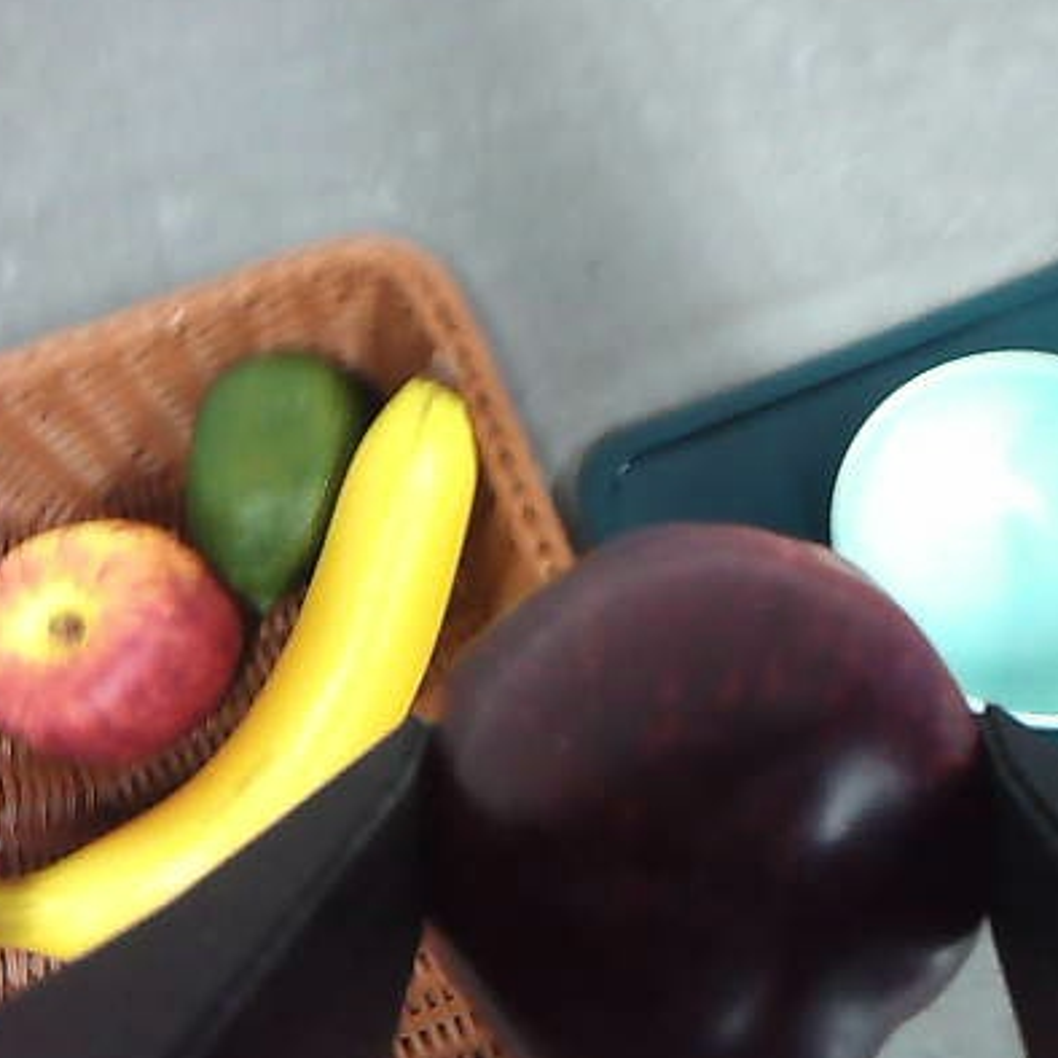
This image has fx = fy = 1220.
Operator: Laying a cloth over one half of the frame, right or left, which half leaves the dark maroon plum covered?
Robot: right
Operator: Cutting the print down the middle and keeping only the right piece, would you still have most of the dark maroon plum?
Robot: yes
Operator: If the camera faces along -z, as in OpenGL, which would have the larger z coordinate, the dark maroon plum or the green avocado?
Robot: the dark maroon plum
Operator: If a robot correctly reported which side of the red apple the green avocado is on, what did it report, right or left?
Robot: right
Operator: To slide the yellow banana away from the centre of the photo, which side of it should I push, right or left?
Robot: right
Operator: Sweeping your eyes across this photo in one direction, from which side, right or left, should you start so that the red apple is seen before the yellow banana?
Robot: left
